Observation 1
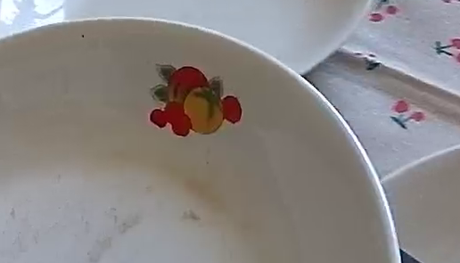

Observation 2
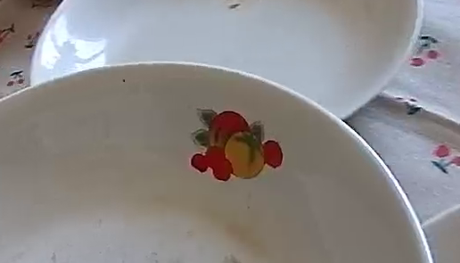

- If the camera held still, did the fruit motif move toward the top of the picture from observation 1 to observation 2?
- No.
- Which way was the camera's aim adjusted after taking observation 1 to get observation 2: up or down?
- Up.
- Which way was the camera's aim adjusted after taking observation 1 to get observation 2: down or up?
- Up.
